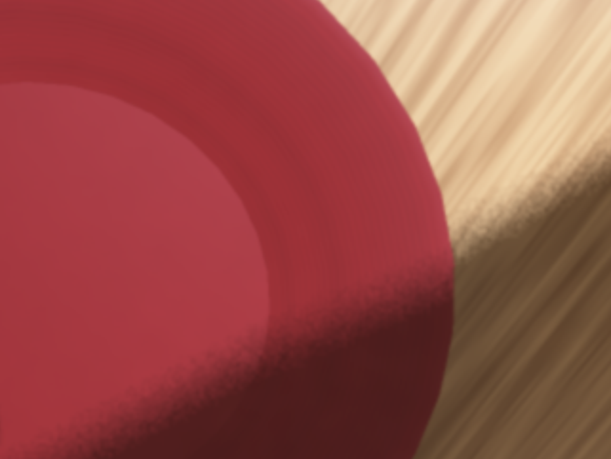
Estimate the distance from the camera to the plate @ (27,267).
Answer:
25.6 centimetres, roughly.
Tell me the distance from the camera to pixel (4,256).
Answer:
It's 25.4 centimetres away.
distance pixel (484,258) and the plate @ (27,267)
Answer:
It's about 12.2 centimetres.
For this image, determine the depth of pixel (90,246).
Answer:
I'd say 25.6 centimetres.
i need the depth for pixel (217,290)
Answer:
Maybe 26.5 centimetres.
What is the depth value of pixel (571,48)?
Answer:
25.8 centimetres, roughly.
